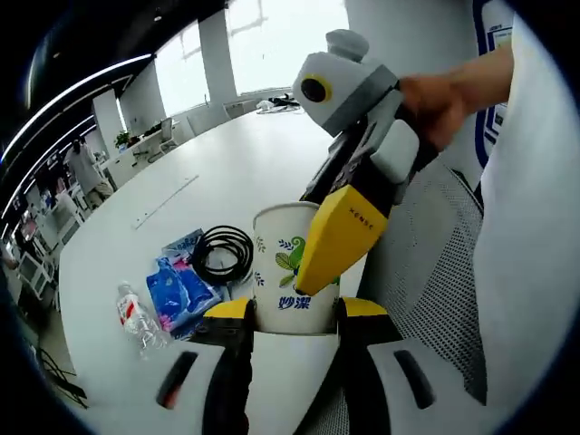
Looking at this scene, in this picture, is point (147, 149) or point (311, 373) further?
point (147, 149)

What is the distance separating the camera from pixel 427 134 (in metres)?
0.13

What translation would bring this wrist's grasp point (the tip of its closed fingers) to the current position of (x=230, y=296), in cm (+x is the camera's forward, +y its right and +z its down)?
(12.9, -9.4, 7.0)

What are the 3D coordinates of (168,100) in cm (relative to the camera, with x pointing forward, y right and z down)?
(305.3, -293.6, -265.6)

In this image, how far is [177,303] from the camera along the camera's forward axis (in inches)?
8.20

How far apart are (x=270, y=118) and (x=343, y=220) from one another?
1287 millimetres

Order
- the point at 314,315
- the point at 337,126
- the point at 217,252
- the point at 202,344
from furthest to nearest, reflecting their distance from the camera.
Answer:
the point at 217,252, the point at 337,126, the point at 314,315, the point at 202,344

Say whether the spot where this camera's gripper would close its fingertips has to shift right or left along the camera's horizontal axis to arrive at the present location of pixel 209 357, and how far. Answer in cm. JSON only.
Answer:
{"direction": "left", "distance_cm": 2.8}

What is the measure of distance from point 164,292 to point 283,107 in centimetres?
162.2

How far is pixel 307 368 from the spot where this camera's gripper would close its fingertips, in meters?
0.14

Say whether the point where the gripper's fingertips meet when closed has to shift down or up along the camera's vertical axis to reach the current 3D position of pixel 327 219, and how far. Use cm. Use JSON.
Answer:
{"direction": "up", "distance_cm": 4.9}

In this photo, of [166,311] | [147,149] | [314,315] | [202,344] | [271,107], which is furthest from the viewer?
[147,149]

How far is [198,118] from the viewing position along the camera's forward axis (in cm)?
149.5

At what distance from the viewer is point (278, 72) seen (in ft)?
6.81

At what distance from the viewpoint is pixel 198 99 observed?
284.5cm

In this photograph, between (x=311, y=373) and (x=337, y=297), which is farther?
(x=311, y=373)

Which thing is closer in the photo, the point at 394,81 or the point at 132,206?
the point at 394,81

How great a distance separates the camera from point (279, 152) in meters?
0.64

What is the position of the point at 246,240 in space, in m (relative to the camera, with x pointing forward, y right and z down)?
(0.316, -0.083, 0.042)

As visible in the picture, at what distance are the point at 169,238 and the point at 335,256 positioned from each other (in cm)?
42.2

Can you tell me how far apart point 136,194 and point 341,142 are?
0.83 m

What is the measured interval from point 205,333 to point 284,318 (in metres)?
0.04

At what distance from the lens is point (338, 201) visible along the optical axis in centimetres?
7.7

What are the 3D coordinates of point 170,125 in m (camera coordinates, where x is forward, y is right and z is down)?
(2.418, -2.078, -1.499)

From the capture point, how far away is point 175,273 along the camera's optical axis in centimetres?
24.9

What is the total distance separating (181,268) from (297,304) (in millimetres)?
274

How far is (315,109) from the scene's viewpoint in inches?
5.49
